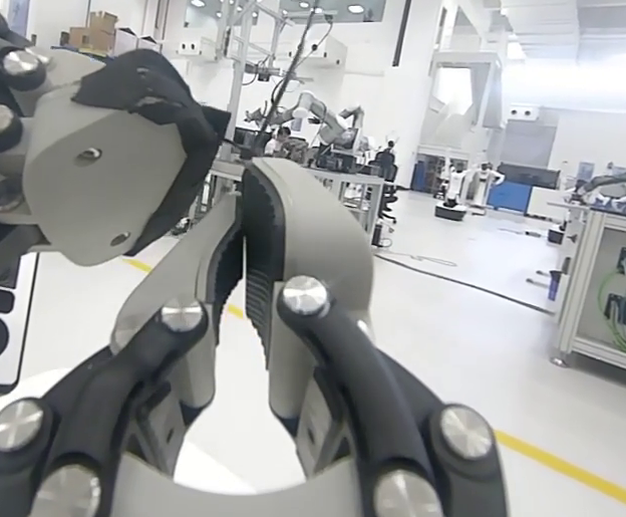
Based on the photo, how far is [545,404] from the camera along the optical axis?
7.947ft

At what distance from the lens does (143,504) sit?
6.1cm

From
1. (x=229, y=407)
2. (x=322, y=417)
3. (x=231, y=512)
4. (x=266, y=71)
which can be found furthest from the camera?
(x=266, y=71)

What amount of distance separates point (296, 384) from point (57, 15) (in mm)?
5067

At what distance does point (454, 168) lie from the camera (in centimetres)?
680.4

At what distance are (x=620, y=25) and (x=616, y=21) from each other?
7.1 cm

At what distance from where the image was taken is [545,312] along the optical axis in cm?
386.5

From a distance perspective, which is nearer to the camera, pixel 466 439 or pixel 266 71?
pixel 466 439

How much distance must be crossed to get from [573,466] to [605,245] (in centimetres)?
133.3

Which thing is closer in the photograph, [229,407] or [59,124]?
[59,124]

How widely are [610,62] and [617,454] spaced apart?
586.1 cm

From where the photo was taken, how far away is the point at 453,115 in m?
6.480

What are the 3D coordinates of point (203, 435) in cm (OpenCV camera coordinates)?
(-39.9, 59.9, 162.6)

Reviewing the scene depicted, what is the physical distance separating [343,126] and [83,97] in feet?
13.093

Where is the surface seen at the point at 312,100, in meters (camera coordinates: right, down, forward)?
(-0.023, -1.318, 3.588)

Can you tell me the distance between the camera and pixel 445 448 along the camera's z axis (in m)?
0.074

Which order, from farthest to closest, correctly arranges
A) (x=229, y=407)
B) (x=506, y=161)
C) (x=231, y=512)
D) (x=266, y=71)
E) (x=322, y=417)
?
(x=506, y=161), (x=266, y=71), (x=229, y=407), (x=322, y=417), (x=231, y=512)

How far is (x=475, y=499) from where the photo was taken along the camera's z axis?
7.0 centimetres

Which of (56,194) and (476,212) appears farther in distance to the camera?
(476,212)

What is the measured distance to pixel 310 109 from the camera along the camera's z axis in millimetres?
3629

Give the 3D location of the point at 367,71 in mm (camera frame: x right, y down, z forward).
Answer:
(757, -2731, 6322)

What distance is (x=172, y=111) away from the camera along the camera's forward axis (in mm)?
89

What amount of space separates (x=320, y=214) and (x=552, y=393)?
9.049 feet
